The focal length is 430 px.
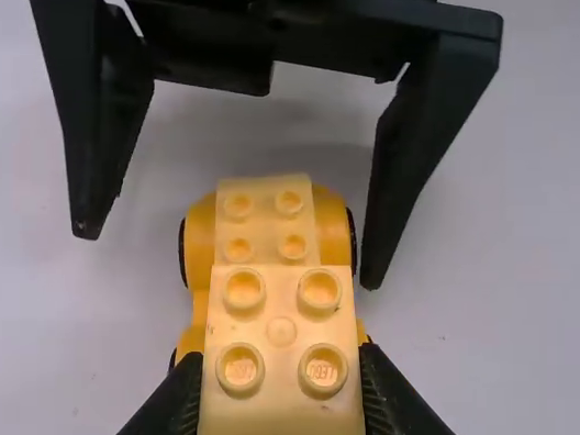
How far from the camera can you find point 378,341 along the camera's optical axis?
15.3 centimetres

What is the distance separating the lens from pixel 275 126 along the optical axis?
0.211 m

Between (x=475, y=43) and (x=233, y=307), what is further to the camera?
(x=475, y=43)

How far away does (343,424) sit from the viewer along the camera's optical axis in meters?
0.081

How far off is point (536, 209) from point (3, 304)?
219 mm

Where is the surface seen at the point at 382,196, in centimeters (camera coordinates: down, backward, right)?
(-0.7, -13.4, 2.9)

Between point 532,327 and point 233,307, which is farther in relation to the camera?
point 532,327

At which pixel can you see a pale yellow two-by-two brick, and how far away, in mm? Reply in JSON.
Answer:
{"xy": [282, 423], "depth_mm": 80}

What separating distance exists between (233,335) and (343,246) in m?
0.048

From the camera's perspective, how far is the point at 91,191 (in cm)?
13.6

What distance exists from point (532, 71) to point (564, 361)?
0.514 feet

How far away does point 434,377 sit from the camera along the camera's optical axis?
14.7cm

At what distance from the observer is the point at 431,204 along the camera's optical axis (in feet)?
0.609

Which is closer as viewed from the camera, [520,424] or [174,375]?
[174,375]

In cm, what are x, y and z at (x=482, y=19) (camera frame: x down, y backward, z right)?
(-5.6, -12.1, 5.4)

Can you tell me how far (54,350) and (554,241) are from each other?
19.7 centimetres

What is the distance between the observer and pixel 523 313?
0.523ft

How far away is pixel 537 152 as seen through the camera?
0.202 m
